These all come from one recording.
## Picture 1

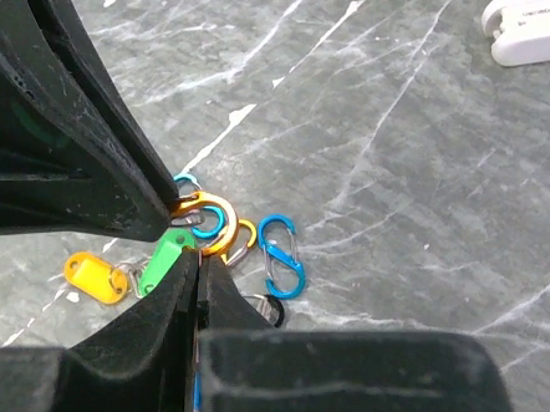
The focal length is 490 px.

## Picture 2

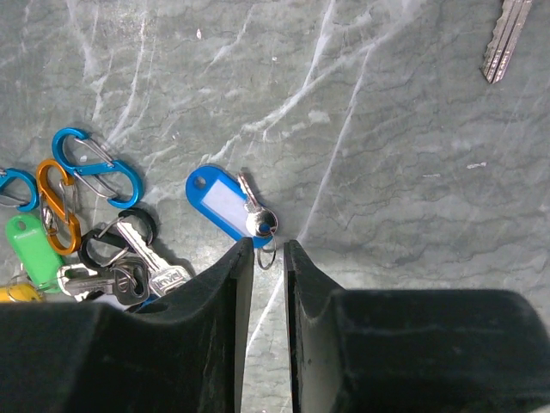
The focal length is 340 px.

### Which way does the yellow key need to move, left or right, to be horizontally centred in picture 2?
Right

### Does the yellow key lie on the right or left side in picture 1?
Left

